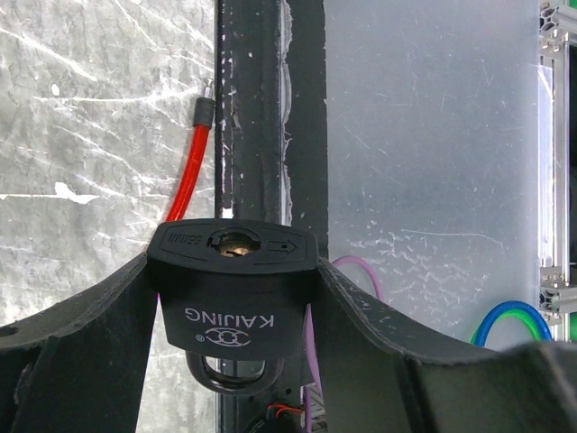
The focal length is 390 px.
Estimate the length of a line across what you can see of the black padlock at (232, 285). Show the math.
Real size ≈ 5.1 cm
Endpoints: (232, 220), (232, 359)
Size in pixels = 359 − 220 = 139 px
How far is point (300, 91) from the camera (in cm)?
39.7
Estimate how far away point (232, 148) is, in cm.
37.0
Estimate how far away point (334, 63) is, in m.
0.415
